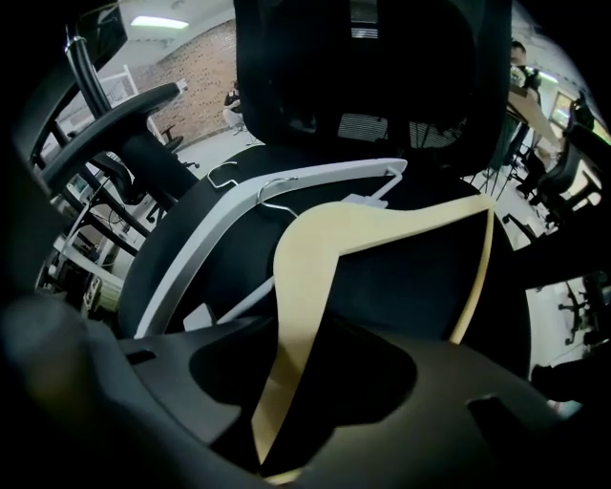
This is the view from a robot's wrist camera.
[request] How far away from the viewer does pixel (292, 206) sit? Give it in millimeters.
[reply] The depth is 156 mm.
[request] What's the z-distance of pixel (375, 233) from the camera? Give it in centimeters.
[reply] About 10.6 cm.
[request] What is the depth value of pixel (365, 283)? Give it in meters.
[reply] 0.106 m, roughly.
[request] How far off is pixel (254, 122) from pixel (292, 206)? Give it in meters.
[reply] My estimate is 0.261 m.
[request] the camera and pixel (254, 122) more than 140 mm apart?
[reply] Yes.
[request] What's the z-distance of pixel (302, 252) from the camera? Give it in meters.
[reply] 0.107 m from the camera.
